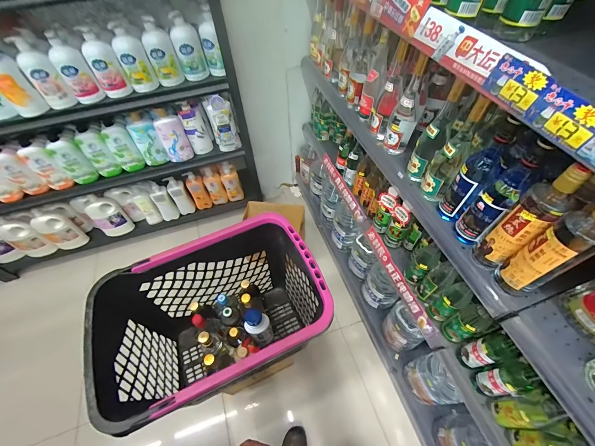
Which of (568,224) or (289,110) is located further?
(289,110)

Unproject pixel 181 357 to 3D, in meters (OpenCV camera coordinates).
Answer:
(-0.429, 0.495, 0.992)

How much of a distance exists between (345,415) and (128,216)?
4.776 ft

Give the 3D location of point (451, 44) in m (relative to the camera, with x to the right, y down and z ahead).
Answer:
(0.276, -0.320, 0.482)

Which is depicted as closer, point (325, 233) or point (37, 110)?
point (37, 110)

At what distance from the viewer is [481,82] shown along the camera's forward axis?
1.460 ft

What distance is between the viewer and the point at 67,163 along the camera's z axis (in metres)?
1.078

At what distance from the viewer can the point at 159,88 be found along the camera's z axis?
102.8 centimetres

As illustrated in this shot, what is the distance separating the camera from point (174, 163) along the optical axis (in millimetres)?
1293

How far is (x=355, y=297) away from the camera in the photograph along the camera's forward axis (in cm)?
132.5

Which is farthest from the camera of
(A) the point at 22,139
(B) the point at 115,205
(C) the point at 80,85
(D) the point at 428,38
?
(B) the point at 115,205

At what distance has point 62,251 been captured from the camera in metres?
1.492

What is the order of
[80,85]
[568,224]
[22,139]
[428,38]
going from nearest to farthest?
[568,224] < [428,38] < [80,85] < [22,139]

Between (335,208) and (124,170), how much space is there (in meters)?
1.009

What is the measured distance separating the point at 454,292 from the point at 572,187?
0.428m

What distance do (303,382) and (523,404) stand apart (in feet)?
2.776

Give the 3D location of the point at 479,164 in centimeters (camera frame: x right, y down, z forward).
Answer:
(36.6, -11.8, 54.2)

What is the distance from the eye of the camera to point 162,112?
112.6 centimetres

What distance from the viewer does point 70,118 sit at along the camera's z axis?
3.379 feet

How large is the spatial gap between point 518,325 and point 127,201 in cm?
169.2

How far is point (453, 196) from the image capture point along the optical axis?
0.612 meters

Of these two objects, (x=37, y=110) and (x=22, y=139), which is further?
(x=22, y=139)

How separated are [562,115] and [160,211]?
1.632 m
